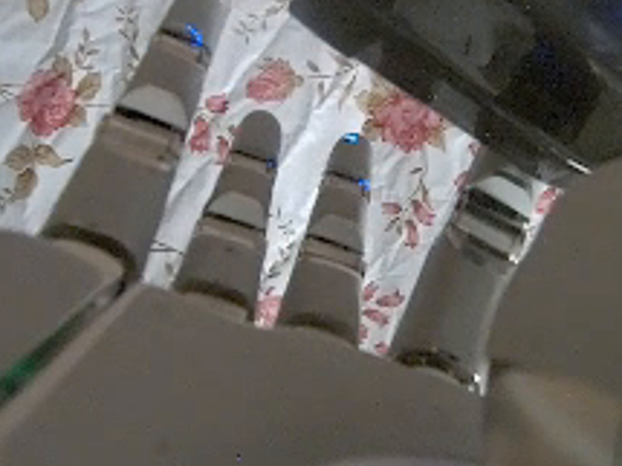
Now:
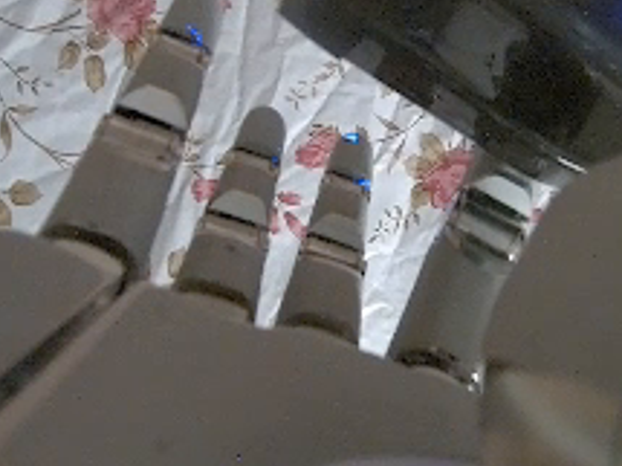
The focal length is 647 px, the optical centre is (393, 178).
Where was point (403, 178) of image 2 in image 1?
[354, 112]
